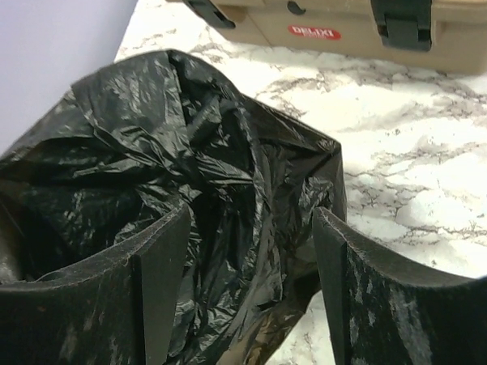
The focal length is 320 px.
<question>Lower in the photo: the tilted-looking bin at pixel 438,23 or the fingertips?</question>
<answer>In the photo, the fingertips appear lower than the tilted-looking bin at pixel 438,23.</answer>
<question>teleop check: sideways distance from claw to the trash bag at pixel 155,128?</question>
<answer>I'd say 71 millimetres left.</answer>
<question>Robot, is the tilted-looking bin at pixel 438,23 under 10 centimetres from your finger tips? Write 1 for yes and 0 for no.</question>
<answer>0</answer>
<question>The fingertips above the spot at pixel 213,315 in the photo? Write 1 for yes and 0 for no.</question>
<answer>1.</answer>
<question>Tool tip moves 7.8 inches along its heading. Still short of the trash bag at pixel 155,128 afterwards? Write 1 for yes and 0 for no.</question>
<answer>0</answer>
